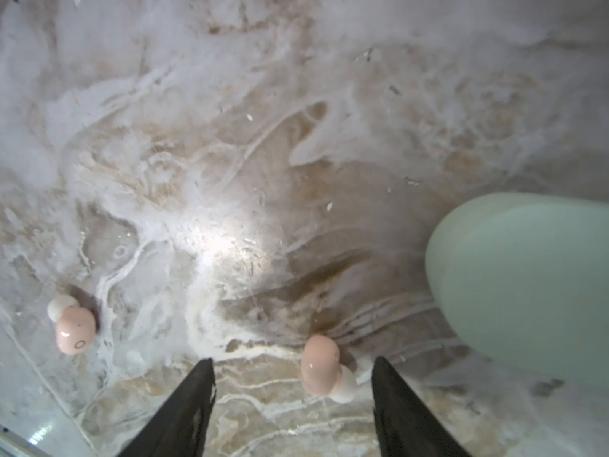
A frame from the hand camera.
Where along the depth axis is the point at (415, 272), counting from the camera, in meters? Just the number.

0.09

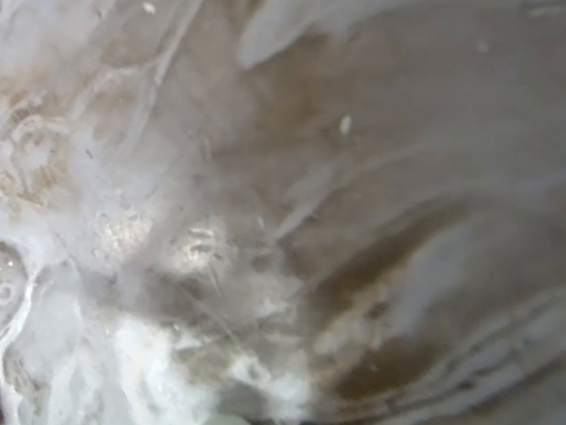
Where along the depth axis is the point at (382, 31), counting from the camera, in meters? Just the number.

0.08

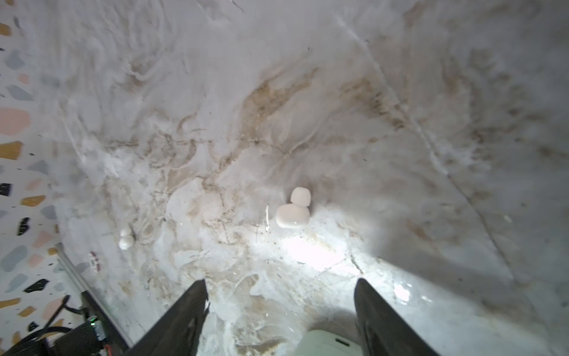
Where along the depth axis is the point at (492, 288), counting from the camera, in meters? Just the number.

0.09

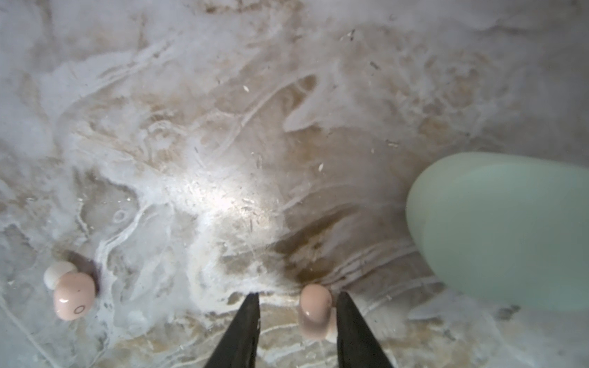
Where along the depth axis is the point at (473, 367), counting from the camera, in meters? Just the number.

0.11

